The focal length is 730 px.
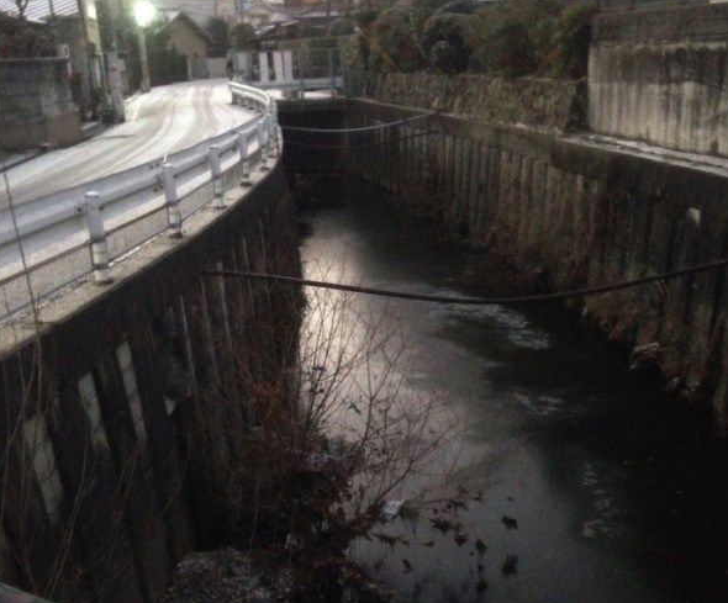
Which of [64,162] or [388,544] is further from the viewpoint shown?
[64,162]

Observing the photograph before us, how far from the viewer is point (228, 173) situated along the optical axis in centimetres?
1108

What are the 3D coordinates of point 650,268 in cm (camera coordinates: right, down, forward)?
(467, -54, 1195)

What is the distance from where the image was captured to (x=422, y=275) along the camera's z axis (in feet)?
59.0

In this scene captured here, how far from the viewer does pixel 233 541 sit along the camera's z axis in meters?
7.43

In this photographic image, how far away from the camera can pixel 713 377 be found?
1019cm

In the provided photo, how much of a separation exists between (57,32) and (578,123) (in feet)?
64.5

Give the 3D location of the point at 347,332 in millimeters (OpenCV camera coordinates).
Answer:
(-286, 530, 12632)

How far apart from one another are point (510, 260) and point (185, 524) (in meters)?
11.7

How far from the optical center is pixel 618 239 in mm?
12862

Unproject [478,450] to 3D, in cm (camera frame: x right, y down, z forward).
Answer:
(157, 205, 1008)

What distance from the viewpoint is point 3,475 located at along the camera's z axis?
437cm

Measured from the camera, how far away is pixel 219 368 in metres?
8.24

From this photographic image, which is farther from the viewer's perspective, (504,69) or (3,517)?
(504,69)

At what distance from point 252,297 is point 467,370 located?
4.62m

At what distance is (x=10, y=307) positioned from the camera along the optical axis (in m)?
5.29

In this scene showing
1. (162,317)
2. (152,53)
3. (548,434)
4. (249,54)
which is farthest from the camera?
(152,53)

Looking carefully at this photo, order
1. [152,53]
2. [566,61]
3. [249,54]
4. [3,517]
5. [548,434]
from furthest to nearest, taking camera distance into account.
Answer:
[152,53] > [249,54] > [566,61] > [548,434] > [3,517]

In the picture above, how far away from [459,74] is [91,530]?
2055 cm

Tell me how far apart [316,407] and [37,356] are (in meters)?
3.62

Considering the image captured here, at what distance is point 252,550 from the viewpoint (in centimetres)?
728

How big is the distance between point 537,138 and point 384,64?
15.7 meters
